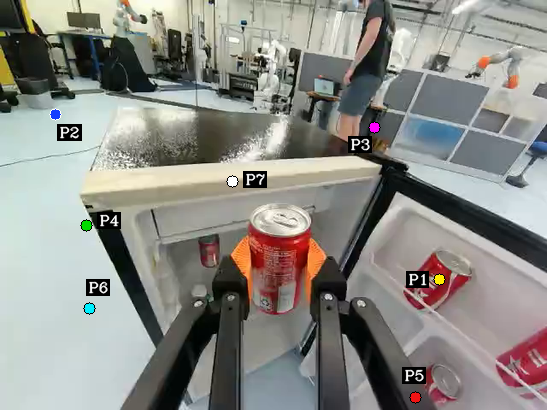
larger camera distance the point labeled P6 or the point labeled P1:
the point labeled P6
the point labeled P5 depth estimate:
8cm
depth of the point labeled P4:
121cm
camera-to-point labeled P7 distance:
26cm
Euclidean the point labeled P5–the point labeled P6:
119cm
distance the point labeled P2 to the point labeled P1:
443cm
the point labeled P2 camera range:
271cm
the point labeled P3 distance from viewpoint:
329cm
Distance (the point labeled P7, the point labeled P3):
367cm
